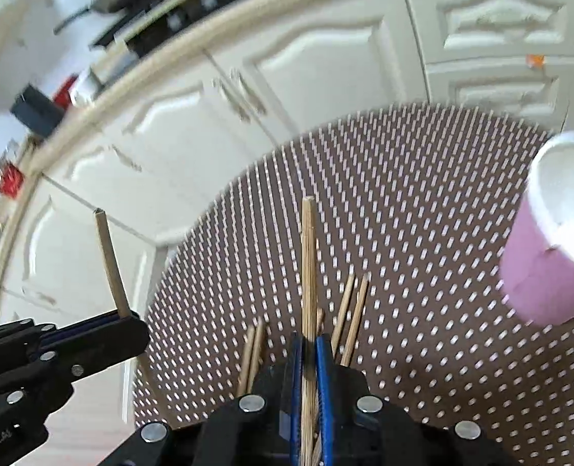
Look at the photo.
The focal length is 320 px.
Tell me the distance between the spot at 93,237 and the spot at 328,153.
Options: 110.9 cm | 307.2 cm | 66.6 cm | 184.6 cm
110.9 cm
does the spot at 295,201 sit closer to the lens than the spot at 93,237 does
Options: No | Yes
Yes
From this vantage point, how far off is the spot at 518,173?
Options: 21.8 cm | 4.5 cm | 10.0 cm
21.8 cm
